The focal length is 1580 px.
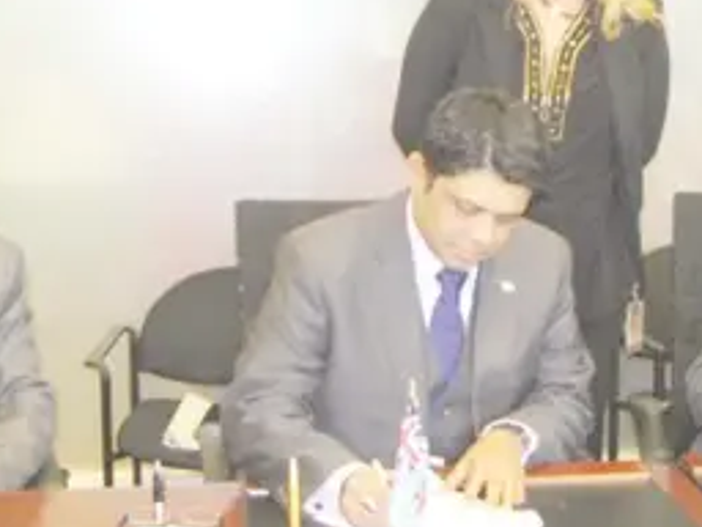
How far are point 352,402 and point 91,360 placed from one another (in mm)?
1058

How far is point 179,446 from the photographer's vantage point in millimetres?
3004

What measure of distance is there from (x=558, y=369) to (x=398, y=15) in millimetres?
1922

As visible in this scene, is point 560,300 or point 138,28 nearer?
point 560,300

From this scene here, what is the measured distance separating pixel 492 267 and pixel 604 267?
0.90 metres

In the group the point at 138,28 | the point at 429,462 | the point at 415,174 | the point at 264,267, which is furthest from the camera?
the point at 138,28

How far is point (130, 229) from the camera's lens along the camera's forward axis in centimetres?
426

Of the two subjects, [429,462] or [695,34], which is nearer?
[429,462]

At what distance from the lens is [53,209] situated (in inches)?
167

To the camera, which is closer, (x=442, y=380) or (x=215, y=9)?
(x=442, y=380)

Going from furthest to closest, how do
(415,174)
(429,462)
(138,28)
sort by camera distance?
(138,28)
(415,174)
(429,462)

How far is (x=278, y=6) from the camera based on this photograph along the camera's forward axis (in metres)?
4.17

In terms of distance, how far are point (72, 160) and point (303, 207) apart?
4.37ft

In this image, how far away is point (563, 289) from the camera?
2490 mm

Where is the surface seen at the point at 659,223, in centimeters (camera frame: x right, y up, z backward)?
(86, 11, -435)

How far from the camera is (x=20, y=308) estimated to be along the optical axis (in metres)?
2.54

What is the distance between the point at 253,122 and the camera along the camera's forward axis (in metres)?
4.22

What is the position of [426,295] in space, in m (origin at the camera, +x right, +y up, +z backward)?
(0.12, -0.05, -2.42)

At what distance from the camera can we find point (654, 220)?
4354 mm

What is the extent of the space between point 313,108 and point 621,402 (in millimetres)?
1432

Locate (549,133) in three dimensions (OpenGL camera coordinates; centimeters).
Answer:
(40, 26, -319)

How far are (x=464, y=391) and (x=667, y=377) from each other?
52.2 inches

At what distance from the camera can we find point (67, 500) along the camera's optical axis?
6.81 feet
